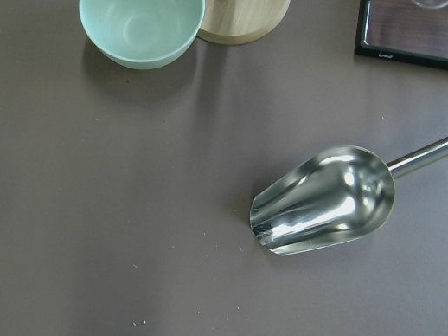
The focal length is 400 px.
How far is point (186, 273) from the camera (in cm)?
43.8
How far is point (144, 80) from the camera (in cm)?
47.3
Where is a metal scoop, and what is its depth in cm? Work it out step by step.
Location: (333, 199)
Edges: (337, 147), (377, 227)
Apparent span = sqrt((377 - 337)^2 + (227 - 147)^2) = 89 px
Actual span ≈ 9.2 cm
Depth = focal length * actual span / apparent span = 400 * 9.2 / 89 = 41.3 cm
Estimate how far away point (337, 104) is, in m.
0.466
